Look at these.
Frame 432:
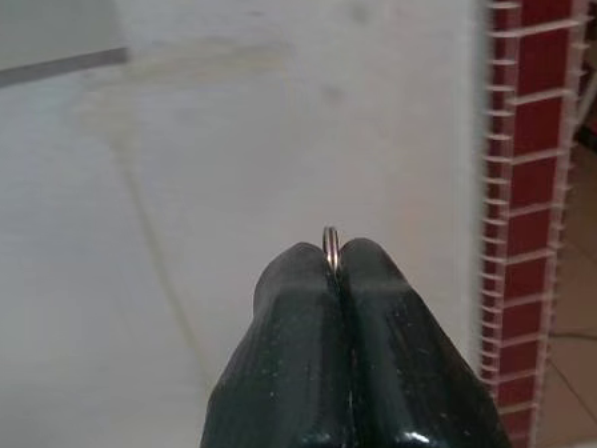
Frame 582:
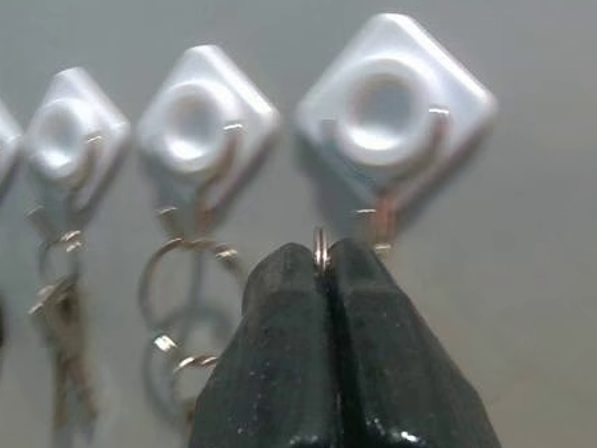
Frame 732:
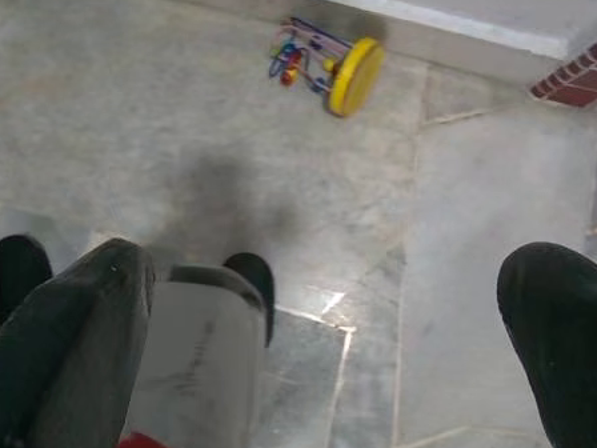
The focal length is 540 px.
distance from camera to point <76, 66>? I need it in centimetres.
64.0
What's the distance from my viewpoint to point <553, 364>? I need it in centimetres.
8.3
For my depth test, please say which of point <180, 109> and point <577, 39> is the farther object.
point <180, 109>
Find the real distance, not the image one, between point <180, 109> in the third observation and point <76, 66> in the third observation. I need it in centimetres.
13.7
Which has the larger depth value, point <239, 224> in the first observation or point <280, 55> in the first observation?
point <239, 224> in the first observation
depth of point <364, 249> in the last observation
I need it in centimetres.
63.2
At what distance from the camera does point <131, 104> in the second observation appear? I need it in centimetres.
19.1
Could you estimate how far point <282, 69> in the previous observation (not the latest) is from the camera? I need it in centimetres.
16.3
